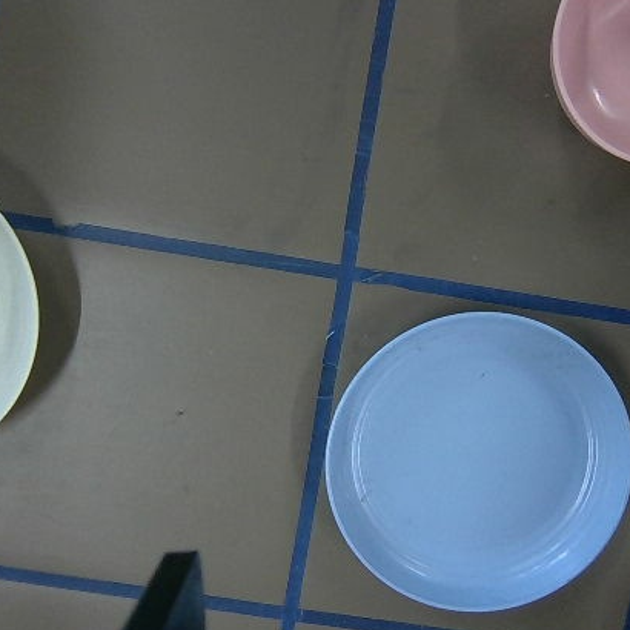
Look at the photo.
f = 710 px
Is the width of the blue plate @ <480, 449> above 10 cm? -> yes
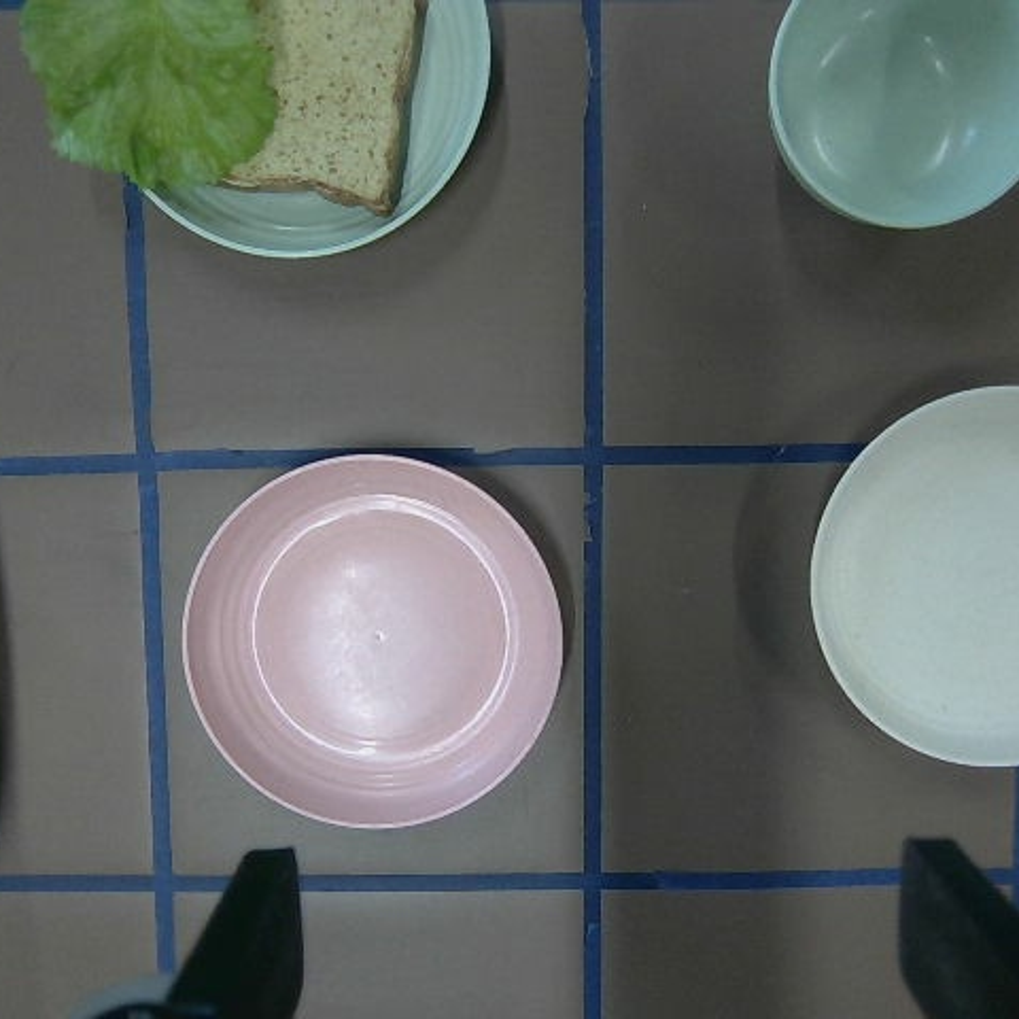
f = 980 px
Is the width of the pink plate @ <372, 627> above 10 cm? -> yes
